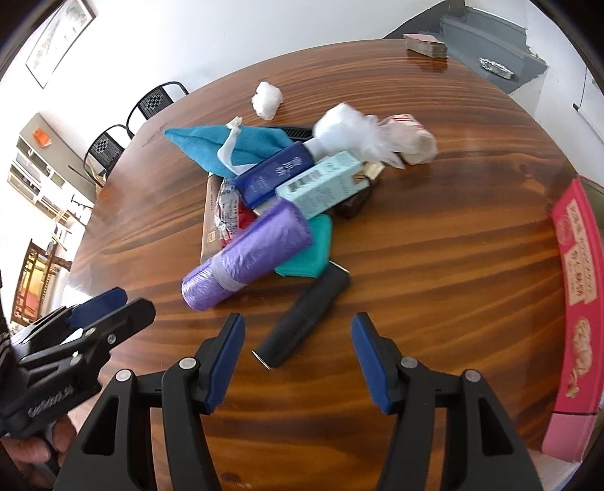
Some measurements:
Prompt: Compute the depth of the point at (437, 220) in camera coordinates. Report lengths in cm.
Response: 16.2 centimetres

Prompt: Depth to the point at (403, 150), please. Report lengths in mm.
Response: 149 millimetres

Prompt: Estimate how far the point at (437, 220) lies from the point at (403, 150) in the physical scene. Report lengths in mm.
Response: 63 millimetres

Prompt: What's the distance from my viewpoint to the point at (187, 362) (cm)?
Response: 7.3 centimetres

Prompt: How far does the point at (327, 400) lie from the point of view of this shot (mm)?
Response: 132 millimetres

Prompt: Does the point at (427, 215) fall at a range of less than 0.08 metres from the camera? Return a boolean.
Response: false

